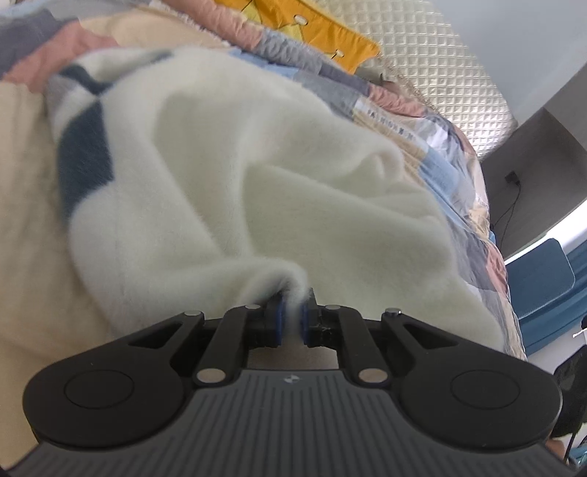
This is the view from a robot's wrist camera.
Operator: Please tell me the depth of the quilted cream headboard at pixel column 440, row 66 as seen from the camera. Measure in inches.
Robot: about 35.5 inches
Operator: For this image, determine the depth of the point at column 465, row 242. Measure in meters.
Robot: about 0.661 meters
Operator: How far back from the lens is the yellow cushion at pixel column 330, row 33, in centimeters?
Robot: about 71.9 centimeters
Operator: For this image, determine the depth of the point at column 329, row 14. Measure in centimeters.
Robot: about 72.7 centimeters
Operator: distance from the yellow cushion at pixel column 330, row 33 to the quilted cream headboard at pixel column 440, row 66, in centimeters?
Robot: about 54.3 centimeters
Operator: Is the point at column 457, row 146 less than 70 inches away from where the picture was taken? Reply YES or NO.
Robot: YES
